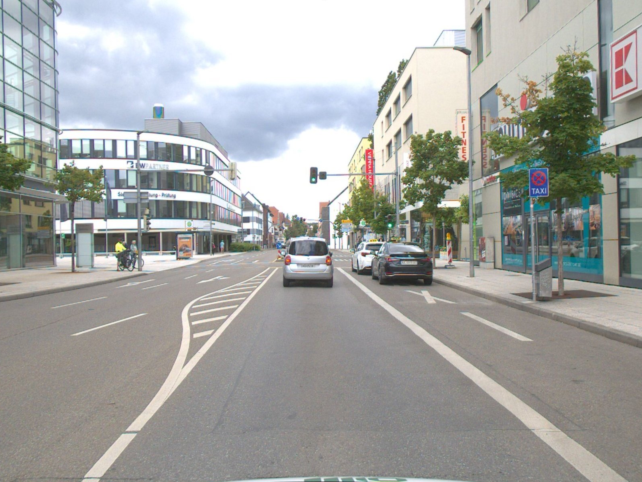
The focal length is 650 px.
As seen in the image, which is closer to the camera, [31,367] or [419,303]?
[31,367]

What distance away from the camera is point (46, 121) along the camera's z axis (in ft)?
130

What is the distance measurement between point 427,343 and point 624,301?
21.6ft

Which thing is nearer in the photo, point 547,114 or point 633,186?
point 547,114

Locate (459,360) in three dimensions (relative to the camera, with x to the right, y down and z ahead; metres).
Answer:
(1.73, 1.42, 8.10)

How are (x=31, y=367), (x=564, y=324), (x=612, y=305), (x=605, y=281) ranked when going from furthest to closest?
(x=605, y=281) → (x=612, y=305) → (x=564, y=324) → (x=31, y=367)

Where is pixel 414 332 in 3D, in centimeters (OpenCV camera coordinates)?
(155, 144, 1072)

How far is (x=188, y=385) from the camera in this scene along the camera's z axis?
21.7 feet

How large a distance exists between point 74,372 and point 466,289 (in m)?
14.0

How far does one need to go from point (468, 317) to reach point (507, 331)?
1953 millimetres

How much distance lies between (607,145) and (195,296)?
37.0 ft

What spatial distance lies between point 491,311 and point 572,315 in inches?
85.4

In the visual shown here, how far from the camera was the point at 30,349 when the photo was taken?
30.3 ft

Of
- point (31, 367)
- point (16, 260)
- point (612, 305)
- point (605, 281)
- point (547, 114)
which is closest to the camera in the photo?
point (31, 367)

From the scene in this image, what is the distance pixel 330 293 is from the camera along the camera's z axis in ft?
60.8

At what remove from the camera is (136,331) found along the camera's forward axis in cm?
1062

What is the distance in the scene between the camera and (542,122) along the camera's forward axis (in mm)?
15520

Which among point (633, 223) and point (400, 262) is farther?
point (400, 262)

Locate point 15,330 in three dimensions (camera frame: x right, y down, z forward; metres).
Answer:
(-5.44, 1.51, 11.53)

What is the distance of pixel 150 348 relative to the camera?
883 centimetres

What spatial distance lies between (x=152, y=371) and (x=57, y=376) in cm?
102

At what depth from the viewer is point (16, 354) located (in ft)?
29.0

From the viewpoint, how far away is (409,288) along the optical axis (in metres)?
20.5
